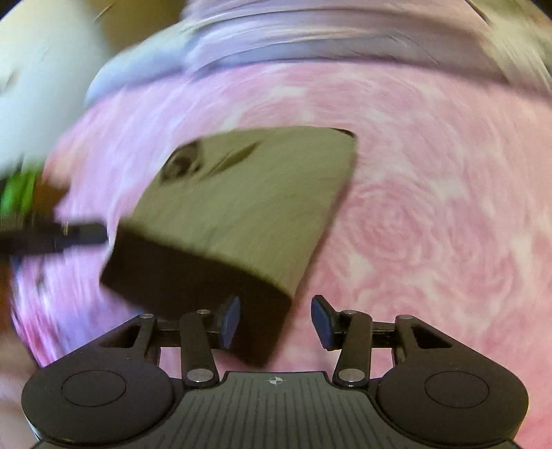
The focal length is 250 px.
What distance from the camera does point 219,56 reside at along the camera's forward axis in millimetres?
577

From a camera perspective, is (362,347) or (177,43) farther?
(177,43)

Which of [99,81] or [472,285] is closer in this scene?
[472,285]

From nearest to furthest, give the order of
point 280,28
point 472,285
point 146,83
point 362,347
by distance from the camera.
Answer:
point 362,347 → point 472,285 → point 280,28 → point 146,83

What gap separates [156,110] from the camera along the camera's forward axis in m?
0.589

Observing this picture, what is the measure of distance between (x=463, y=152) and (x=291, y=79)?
0.390m

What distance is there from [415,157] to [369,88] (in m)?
0.211

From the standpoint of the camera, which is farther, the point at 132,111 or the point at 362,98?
the point at 132,111

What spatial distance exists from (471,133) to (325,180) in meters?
0.299

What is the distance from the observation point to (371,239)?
0.257 metres

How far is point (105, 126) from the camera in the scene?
630mm

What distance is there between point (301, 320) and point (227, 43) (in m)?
0.685

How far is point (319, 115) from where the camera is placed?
398 millimetres

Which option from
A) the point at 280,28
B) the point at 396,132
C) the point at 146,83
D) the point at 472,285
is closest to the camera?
the point at 472,285

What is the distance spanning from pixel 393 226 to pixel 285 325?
0.158m

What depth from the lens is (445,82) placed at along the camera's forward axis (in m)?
0.388

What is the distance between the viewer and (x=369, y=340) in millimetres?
72

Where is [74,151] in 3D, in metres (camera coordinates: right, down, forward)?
(-0.619, -0.259, 0.595)

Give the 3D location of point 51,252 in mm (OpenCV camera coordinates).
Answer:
(-204, 18, 172)

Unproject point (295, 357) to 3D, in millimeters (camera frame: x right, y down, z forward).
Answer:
(23, 109, 204)

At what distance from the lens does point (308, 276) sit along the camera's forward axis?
0.795 ft

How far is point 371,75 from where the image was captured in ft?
1.458

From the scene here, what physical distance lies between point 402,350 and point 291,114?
1.410ft
